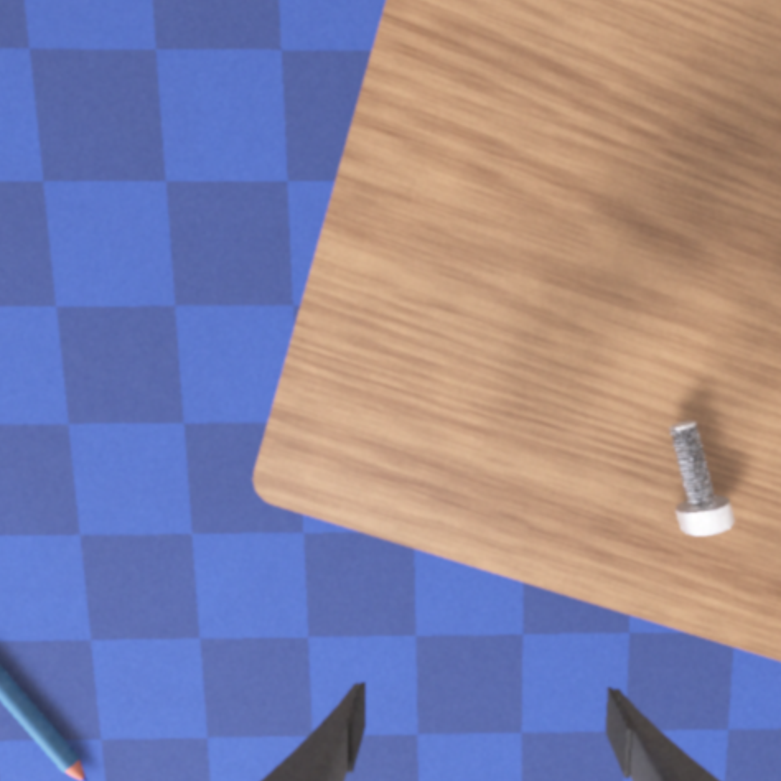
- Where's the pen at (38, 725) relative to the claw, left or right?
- Left, I think.
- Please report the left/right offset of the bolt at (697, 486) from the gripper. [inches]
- 3.8 inches to the right, more or less.
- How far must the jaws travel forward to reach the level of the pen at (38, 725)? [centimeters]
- Approximately 7.6 centimeters.
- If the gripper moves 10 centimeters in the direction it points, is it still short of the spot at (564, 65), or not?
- no
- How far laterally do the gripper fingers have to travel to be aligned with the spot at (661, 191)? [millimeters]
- 81 millimeters to the right.
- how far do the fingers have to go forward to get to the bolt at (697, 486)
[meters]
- Roughly 0.070 meters ahead of the tips.
